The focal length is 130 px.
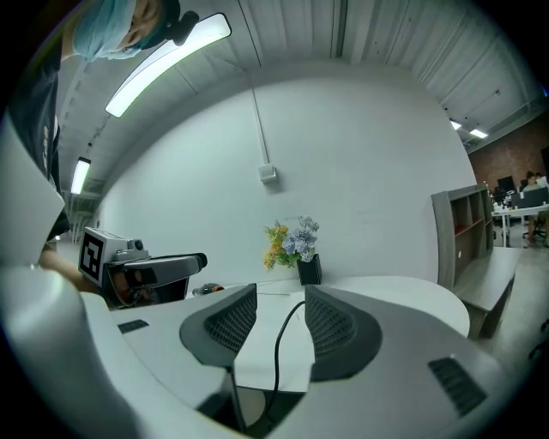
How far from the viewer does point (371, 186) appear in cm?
62.5

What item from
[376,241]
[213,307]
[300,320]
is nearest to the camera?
[213,307]

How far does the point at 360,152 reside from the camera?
2.110ft

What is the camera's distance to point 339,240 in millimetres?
642

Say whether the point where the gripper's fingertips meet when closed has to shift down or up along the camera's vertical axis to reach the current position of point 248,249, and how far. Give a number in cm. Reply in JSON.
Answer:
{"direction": "down", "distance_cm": 11.9}

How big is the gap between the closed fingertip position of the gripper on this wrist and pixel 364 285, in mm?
511

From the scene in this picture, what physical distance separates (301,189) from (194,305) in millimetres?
692

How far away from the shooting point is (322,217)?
26.15 inches

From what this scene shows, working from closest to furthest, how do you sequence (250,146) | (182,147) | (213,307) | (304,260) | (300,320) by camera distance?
1. (213,307)
2. (300,320)
3. (304,260)
4. (250,146)
5. (182,147)

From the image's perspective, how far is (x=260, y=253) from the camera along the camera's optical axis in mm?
710

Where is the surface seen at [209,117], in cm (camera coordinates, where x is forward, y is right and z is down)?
(85.2, -55.9, -85.9)

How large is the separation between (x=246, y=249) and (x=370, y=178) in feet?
2.694

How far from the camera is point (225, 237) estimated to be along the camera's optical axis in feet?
2.477

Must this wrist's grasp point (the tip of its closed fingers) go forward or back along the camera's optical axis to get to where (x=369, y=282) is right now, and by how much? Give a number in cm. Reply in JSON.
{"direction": "forward", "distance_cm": 31.7}

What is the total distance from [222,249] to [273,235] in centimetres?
40.9

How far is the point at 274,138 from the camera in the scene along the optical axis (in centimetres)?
73.3

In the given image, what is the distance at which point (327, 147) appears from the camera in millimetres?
677

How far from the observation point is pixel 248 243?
72.6 cm

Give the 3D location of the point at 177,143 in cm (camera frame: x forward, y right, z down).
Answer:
(90.5, -89.5, -68.4)

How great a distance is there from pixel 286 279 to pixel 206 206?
0.678 meters

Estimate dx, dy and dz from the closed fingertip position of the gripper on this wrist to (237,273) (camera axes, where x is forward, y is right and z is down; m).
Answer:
(0.623, -0.228, 0.278)

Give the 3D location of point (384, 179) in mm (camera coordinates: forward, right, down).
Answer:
(612, 635, -232)

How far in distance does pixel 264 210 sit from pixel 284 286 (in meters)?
0.414

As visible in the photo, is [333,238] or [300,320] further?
[333,238]

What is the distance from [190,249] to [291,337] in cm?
84.1

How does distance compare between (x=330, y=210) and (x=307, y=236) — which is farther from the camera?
(x=330, y=210)

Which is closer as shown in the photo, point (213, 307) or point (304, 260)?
point (213, 307)
